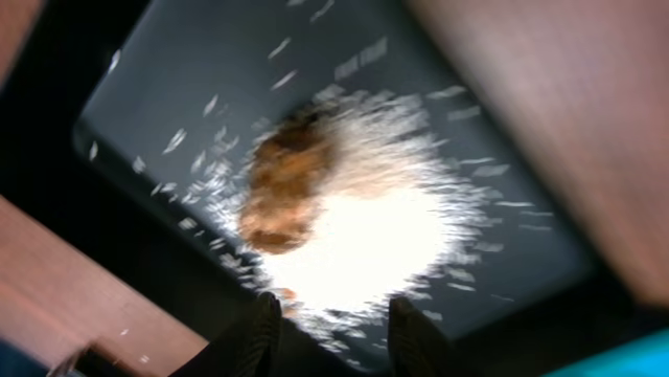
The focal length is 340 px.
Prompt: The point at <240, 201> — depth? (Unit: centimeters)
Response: around 18.7 centimeters

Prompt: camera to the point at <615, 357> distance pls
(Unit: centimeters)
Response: around 21.0 centimeters

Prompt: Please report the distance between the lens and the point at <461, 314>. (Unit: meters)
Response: around 0.210 meters

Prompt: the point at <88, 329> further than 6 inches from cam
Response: yes

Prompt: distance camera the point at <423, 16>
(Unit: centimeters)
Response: around 14.0 centimeters

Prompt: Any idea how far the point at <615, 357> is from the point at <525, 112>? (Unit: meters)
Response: around 0.174 meters

